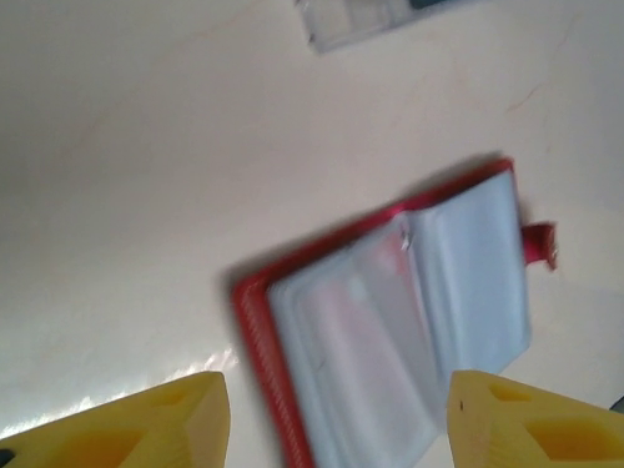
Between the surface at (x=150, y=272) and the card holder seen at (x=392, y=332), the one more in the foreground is the surface at (x=150, y=272).
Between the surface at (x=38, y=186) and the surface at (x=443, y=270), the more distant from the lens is the surface at (x=443, y=270).
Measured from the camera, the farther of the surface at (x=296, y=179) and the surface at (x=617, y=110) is the surface at (x=617, y=110).
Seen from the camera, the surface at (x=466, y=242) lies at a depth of 210 millimetres.
